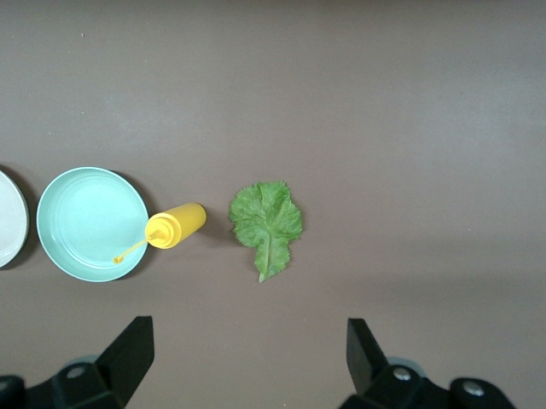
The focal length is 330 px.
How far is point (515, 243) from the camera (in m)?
0.539
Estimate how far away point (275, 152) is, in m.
0.547
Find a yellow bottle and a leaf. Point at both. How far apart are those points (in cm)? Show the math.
Yellow bottle: pixel (167, 227), depth ~ 41.7 cm
Leaf: pixel (264, 215), depth ~ 54.5 cm
Gap in the image plane ~ 12.0 cm
Depth gap = 54.5 - 41.7 = 12.8 cm
Total distance = sqrt(gap in the image plane**2 + depth gap**2) = sqrt(12.0**2 + 12.8**2) = 17.5 cm
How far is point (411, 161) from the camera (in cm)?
53.4
